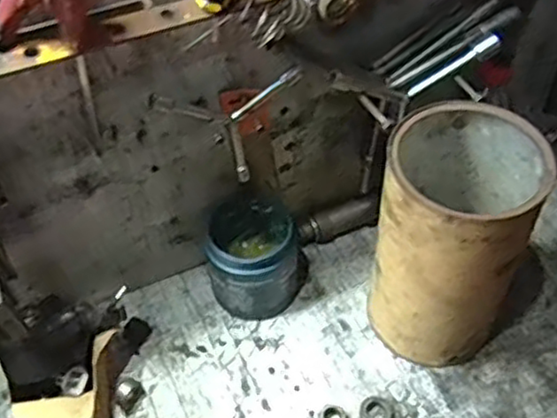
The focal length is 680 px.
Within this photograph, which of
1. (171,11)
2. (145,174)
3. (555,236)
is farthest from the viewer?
(555,236)

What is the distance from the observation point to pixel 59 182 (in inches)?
23.17

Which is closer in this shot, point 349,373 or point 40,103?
point 40,103

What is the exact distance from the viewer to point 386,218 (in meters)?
0.568

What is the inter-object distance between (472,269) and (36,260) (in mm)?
403

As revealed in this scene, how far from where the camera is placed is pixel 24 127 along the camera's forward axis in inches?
20.95

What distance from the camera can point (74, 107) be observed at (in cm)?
53.5

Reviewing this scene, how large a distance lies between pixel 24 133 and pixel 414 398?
426 millimetres

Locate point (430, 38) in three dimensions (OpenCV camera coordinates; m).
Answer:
(0.139, -0.155, 0.623)

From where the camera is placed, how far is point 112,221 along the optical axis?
64.8cm

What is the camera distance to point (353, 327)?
708mm

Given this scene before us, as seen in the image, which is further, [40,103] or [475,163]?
[475,163]

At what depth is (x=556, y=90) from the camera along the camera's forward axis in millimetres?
770

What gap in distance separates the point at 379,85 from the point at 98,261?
0.327 metres

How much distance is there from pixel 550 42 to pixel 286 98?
0.314 m

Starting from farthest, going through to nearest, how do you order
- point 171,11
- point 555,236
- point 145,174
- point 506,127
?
point 555,236 > point 145,174 > point 506,127 > point 171,11

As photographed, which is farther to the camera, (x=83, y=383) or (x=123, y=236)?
(x=123, y=236)

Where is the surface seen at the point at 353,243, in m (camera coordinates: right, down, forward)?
(0.085, 0.039, 0.772)

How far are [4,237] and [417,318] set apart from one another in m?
0.377

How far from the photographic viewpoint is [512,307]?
0.707m

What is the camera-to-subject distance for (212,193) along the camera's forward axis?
0.695 metres

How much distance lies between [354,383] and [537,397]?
6.82 inches

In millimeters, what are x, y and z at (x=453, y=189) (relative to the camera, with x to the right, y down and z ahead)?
(168, -18, 654)
